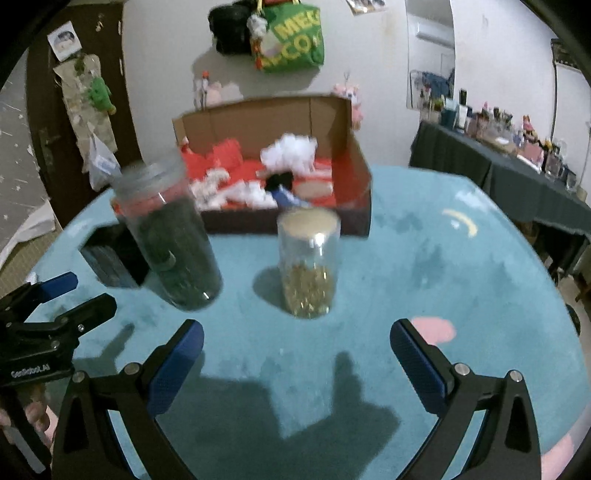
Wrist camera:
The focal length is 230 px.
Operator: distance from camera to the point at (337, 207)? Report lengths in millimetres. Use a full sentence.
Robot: From the viewpoint of this photo, the point at (337, 207) is 214 millimeters away.
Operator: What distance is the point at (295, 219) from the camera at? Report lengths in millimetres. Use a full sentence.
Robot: Along the camera's viewing axis, the point at (295, 219) is 140 millimeters out.
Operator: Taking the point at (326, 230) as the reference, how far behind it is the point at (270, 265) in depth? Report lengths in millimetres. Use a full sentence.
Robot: The depth offset of the point at (270, 265) relative to the point at (326, 230) is 89 millimeters.
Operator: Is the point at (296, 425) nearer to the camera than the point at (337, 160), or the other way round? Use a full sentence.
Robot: Depth-wise, of the point at (337, 160) and the point at (296, 425), the nearer is the point at (296, 425).
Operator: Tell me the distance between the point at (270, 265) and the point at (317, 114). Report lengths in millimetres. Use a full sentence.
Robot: The actual distance between the point at (270, 265) and the point at (317, 114) is close to 320 millimeters.
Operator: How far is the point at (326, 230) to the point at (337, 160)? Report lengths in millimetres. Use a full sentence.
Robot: Going straight from the point at (326, 230) to the point at (337, 160) covers 335 millimeters.
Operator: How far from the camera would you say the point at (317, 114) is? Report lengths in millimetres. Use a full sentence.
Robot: Looking through the camera, the point at (317, 114) is about 367 millimeters away.
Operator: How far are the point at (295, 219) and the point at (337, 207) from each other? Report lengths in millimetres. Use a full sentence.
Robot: As the crow flies, the point at (295, 219) to the point at (337, 207) is 88 millimeters.
